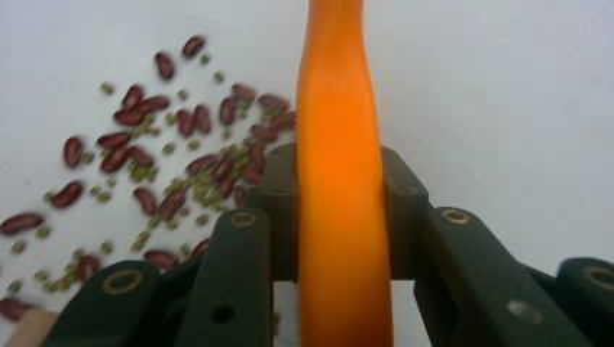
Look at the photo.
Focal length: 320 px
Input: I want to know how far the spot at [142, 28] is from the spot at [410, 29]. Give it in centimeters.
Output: Close to 15.4 centimeters.
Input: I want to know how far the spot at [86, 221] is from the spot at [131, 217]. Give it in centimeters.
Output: Close to 2.0 centimeters.
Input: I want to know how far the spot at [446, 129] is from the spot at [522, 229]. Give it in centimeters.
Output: Close to 6.5 centimeters.
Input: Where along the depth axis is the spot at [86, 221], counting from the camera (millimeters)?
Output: 146 millimeters.
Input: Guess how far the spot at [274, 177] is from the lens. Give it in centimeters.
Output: The spot at [274, 177] sits about 8.6 centimeters away.
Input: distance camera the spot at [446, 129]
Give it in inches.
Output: Close to 6.8 inches.
